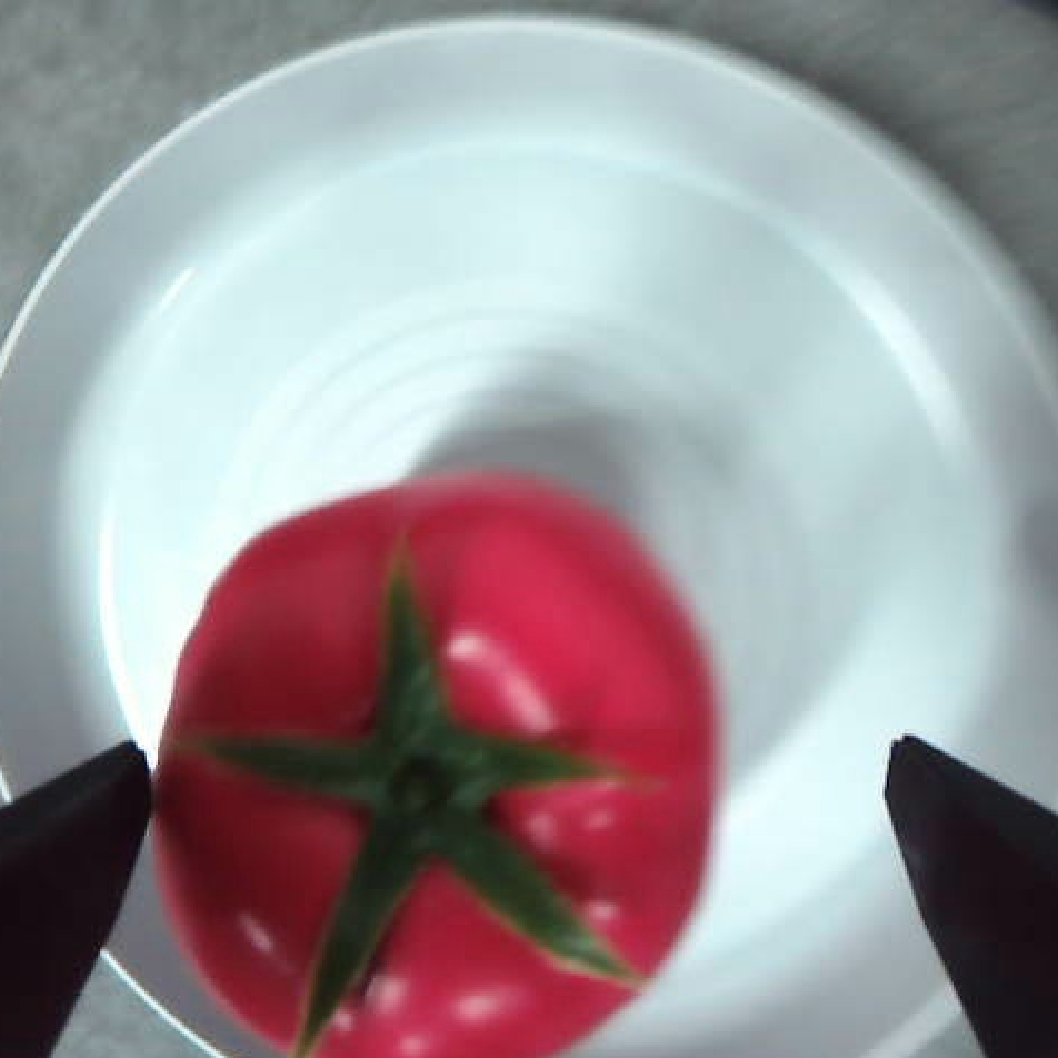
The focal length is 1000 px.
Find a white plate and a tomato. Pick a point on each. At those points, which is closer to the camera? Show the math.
White plate: pixel (592, 254), depth ≈ 16.9 cm
Tomato: pixel (434, 779), depth ≈ 9.8 cm
Compare the depths: 9.8 < 16.9
Closer to the camera: tomato
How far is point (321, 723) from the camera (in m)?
0.101
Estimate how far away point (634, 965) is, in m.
0.101
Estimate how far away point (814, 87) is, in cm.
16.5
